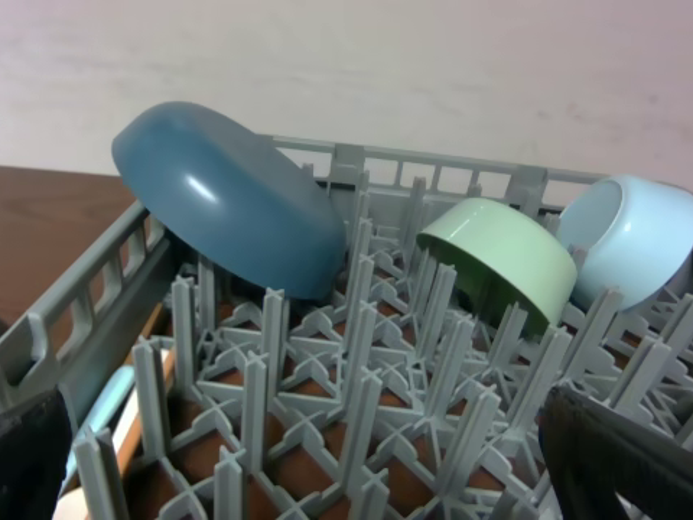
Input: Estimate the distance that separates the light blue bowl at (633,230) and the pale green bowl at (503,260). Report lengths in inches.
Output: Approx. 4.9 inches
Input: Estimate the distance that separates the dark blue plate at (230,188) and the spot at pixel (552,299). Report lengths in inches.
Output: Approx. 8.5 inches
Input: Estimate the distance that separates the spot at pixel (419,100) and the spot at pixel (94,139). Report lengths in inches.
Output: Approx. 15.5 inches
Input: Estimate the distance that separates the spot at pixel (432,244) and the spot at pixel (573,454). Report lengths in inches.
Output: Approx. 11.1 inches
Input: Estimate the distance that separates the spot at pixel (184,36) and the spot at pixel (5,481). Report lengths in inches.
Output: Approx. 20.8 inches
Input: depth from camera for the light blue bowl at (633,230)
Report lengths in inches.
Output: Approx. 14.2 inches
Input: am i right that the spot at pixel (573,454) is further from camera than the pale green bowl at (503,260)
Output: No
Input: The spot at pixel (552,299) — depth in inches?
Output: Approx. 12.3 inches
